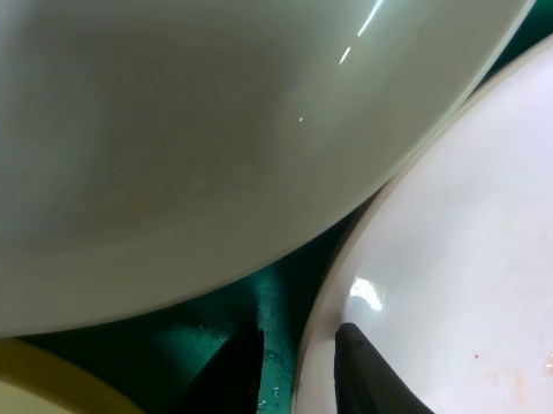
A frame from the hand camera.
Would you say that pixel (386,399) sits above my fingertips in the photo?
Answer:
no
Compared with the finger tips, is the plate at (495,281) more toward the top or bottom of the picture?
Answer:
top
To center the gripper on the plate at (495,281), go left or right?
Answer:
right
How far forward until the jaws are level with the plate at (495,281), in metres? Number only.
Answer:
0.02
